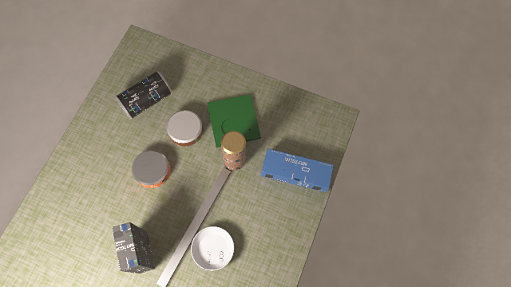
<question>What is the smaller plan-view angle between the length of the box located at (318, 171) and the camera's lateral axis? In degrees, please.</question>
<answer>14</answer>
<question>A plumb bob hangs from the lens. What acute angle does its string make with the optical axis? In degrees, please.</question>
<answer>20</answer>
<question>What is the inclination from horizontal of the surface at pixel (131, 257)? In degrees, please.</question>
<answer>0</answer>
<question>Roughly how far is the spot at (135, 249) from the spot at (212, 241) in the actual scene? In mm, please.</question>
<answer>200</answer>
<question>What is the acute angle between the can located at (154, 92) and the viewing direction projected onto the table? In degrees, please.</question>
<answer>48</answer>
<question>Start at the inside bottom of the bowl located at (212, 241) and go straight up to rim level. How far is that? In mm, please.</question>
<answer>21</answer>
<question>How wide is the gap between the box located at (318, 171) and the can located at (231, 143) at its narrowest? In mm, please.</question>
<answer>44</answer>
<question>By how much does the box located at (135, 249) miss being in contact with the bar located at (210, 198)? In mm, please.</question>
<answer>20</answer>
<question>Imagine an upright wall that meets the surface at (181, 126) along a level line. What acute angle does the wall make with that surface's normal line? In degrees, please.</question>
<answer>0</answer>
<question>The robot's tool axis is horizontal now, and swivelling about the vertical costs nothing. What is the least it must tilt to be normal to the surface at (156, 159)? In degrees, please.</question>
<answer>90</answer>
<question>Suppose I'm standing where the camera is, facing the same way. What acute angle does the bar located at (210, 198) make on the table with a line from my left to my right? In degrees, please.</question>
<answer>62</answer>
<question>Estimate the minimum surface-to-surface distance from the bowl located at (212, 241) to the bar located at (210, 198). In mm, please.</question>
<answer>10</answer>
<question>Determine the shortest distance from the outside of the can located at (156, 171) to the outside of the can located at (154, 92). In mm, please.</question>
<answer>93</answer>
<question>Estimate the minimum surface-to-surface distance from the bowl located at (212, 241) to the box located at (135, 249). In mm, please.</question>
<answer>86</answer>
